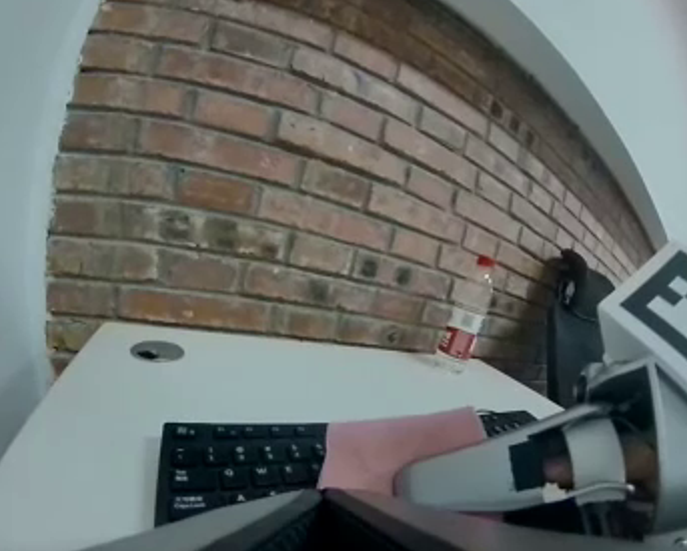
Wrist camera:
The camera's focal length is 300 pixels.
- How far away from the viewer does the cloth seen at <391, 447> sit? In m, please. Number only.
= 0.15
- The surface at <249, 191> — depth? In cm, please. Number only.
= 45
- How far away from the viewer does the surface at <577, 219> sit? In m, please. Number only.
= 0.84
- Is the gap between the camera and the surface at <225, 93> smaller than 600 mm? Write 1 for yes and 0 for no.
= 1
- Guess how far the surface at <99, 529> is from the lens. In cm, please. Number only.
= 10
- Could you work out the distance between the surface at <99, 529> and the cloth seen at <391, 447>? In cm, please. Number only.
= 18
